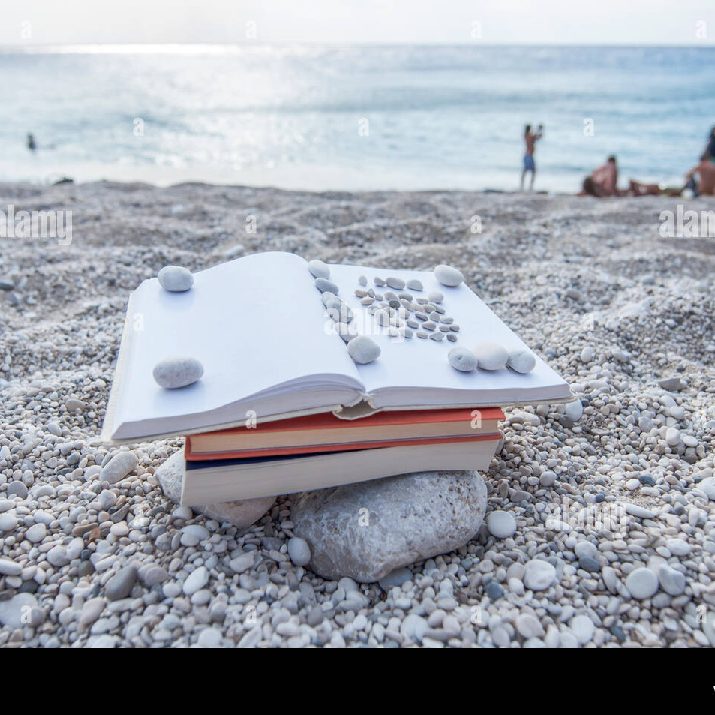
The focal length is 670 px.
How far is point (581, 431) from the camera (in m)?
0.563
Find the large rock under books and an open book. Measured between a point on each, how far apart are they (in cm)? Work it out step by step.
Large rock under books: at (388, 522), depth ≈ 42.1 cm
Open book: at (297, 353), depth ≈ 41.0 cm
Offset in the image plane ≈ 12.0 cm
Depth offset = 42.1 − 41.0 = 1.1 cm
Distance = √(offset in the image plane² + depth offset²) = √(12.0² + 1.1²) = 12.1 cm
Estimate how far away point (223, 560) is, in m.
0.422
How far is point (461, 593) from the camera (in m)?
0.411
